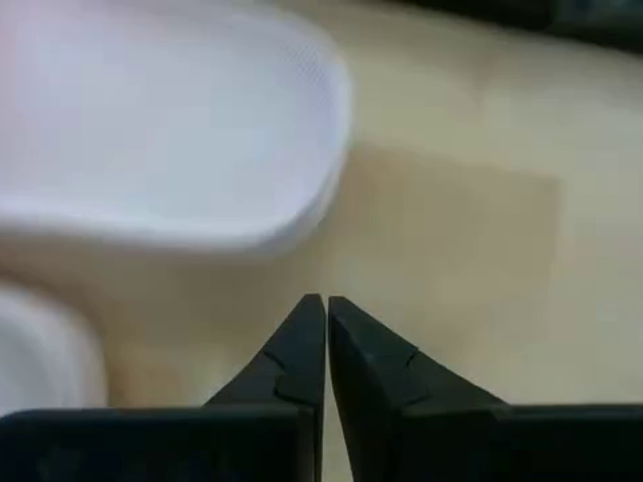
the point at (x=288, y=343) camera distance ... 8 centimetres
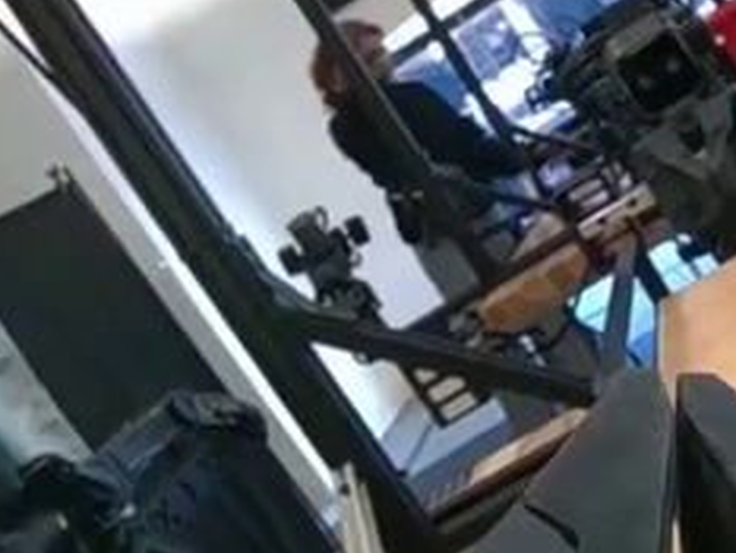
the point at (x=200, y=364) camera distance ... 379 centimetres
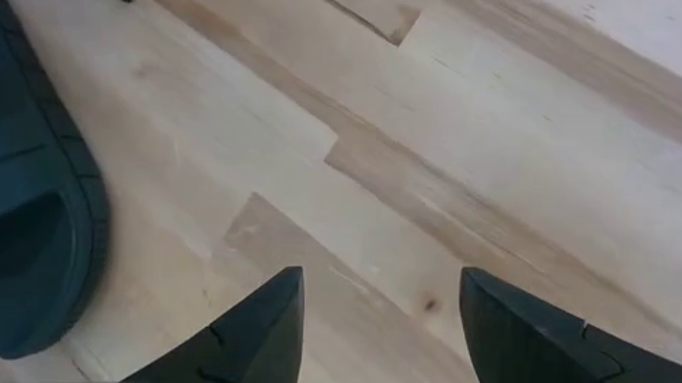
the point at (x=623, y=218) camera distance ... 17 centimetres
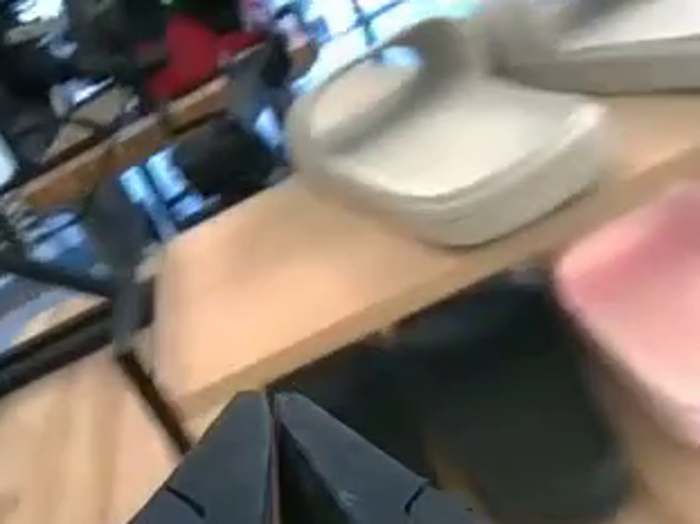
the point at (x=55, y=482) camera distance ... 56 centimetres
